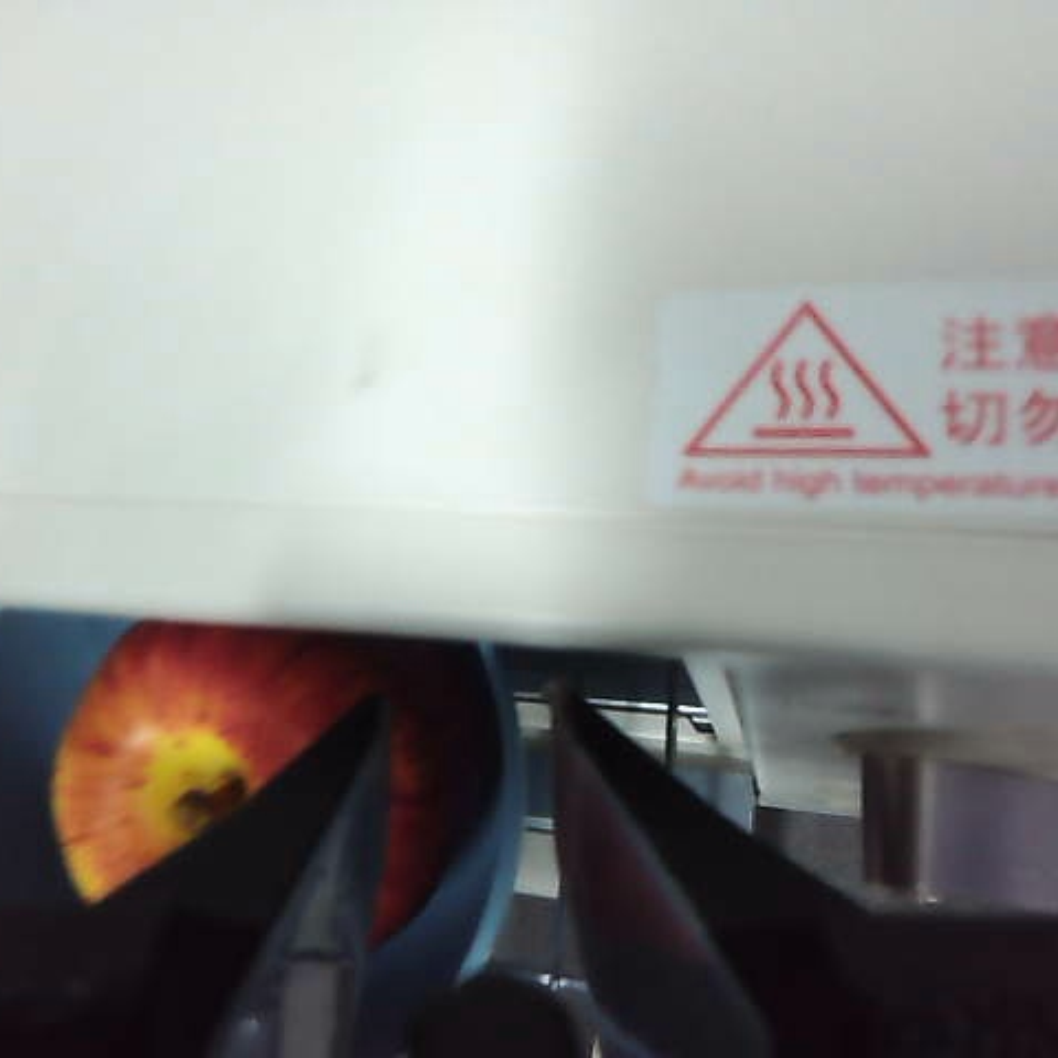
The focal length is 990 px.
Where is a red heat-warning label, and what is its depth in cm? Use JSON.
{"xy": [915, 406], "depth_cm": 8.2}
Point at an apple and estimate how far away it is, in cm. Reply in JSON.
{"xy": [232, 770], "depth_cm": 14.8}
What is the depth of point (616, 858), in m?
0.098
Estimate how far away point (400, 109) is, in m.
0.103
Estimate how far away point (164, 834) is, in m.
0.147
